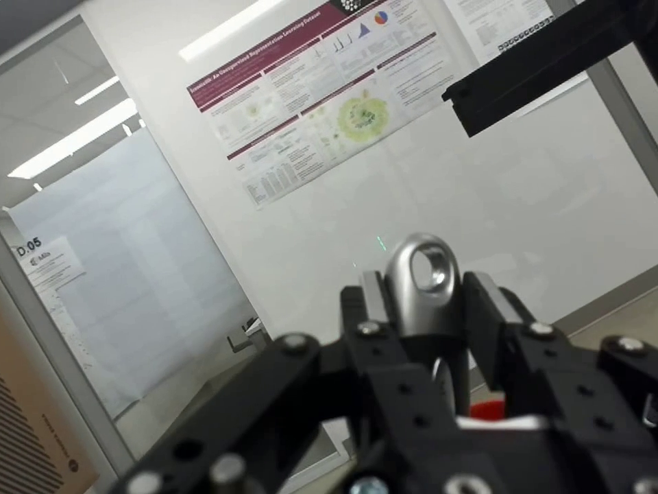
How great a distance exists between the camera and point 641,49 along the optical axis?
19.58 inches

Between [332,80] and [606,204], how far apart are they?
1.57m

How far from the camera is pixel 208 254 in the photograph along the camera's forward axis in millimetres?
2626

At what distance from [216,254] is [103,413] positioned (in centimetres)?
177.8

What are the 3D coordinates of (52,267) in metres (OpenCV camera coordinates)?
(-1.427, 0.104, 2.601)

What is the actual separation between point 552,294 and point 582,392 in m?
2.86

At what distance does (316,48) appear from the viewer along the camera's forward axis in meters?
2.53

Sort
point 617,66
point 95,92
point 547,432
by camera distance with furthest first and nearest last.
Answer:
point 95,92
point 617,66
point 547,432

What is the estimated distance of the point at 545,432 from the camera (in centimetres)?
9.4

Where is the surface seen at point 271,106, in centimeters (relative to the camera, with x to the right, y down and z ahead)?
(-29.0, -71.4, 254.9)

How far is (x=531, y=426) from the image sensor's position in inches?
3.84

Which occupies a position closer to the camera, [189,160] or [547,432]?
[547,432]

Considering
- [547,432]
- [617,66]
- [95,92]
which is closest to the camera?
[547,432]

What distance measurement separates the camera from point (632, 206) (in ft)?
8.72

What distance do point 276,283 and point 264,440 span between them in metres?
2.57

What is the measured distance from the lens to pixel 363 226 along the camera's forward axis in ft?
8.63

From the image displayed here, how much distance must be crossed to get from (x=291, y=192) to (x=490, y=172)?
3.419 ft

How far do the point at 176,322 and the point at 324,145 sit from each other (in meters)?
1.20

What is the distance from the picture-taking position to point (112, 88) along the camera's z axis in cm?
252.0

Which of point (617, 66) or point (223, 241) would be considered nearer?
point (617, 66)

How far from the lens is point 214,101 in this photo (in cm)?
255.2

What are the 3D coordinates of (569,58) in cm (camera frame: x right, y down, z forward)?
(27.1, -21.2, 56.9)
